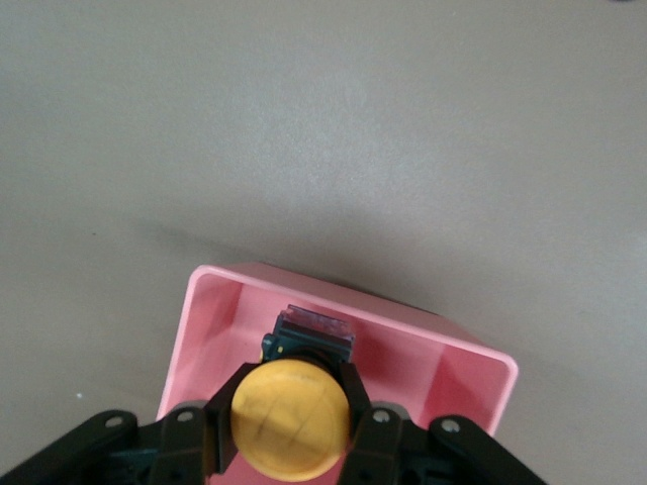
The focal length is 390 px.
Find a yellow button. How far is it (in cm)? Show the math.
Location: (290, 414)
Edge pixels: (230, 420), (349, 420)
Size in pixels = 349 - 230 = 119 px
Real size ≈ 3.7 cm
Depth = focal length × real size / size in pixels = 390 × 3.7 / 119 = 12.1 cm
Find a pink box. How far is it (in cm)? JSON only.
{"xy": [419, 363], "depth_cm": 23.8}
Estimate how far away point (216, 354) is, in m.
0.222
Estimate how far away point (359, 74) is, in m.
0.221
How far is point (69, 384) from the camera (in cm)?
25.1
